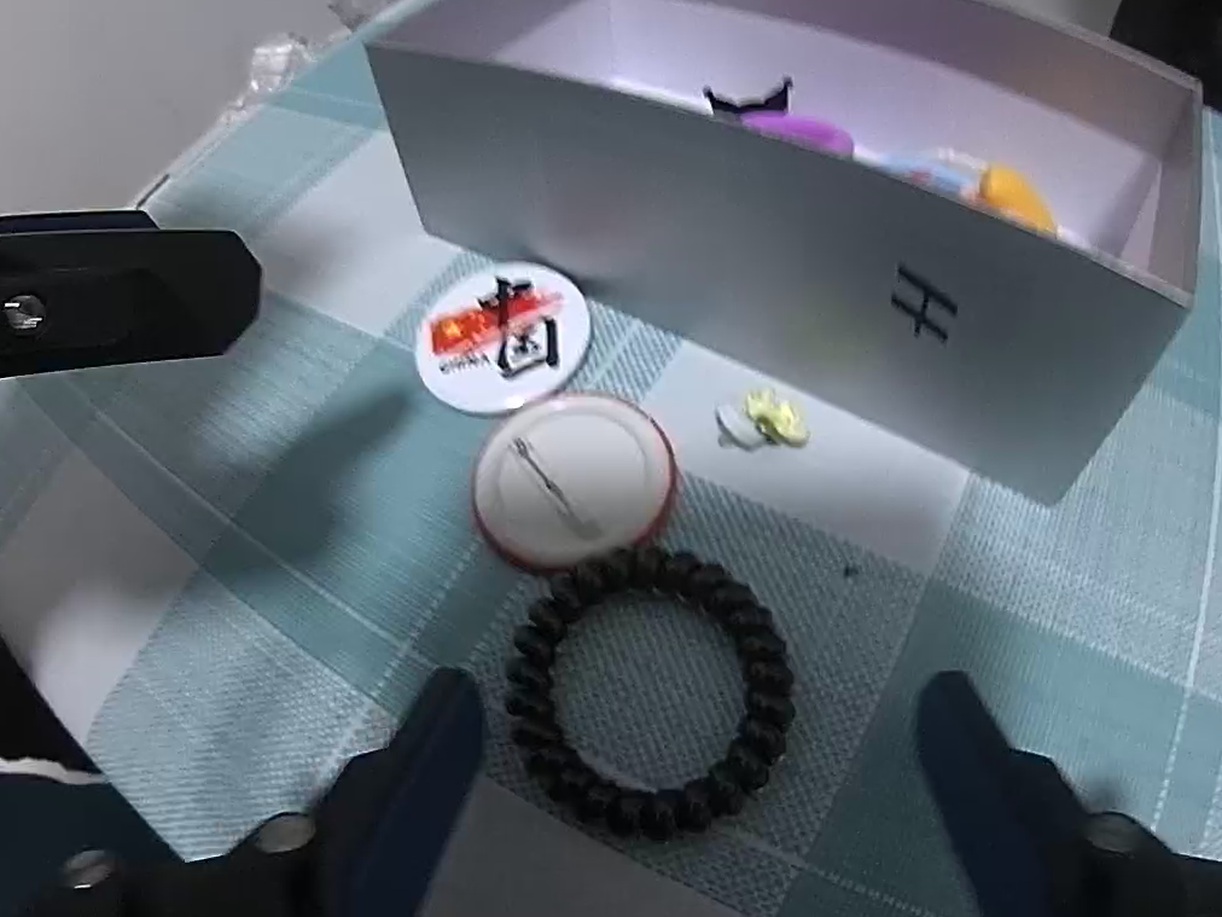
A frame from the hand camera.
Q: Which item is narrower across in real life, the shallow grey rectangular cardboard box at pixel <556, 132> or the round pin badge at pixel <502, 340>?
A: round pin badge
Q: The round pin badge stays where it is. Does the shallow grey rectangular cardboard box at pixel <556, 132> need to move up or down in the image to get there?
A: down
